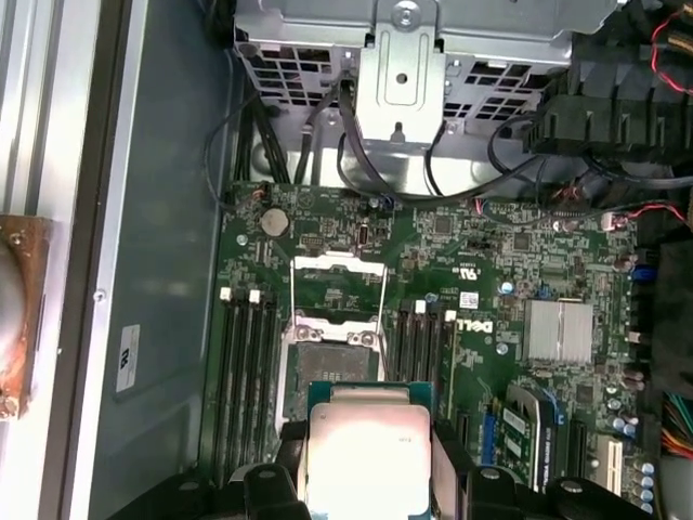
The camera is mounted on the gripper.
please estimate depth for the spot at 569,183 About 12.0 in
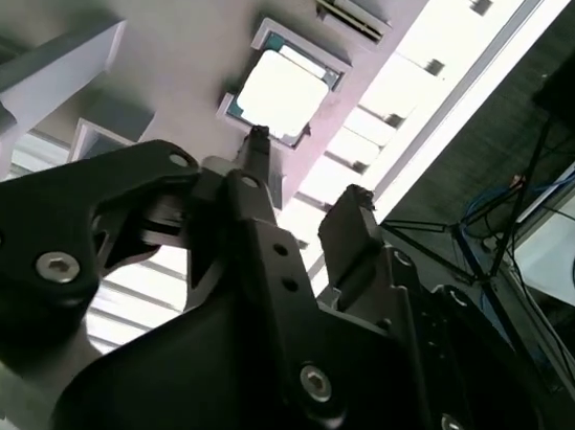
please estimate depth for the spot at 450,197 About 52.0 in
